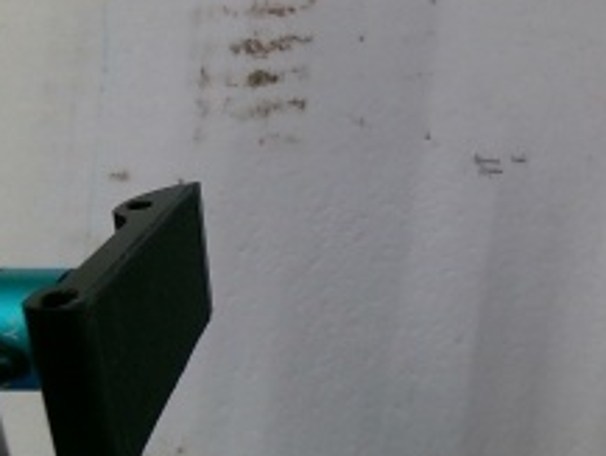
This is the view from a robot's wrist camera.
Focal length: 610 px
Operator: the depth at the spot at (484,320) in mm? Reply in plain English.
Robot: Roughly 180mm.
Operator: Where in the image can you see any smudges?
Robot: (261,26)
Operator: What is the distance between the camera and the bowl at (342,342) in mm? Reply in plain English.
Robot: I don't see a bowl.
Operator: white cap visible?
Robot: no
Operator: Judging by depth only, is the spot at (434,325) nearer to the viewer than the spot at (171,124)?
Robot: yes
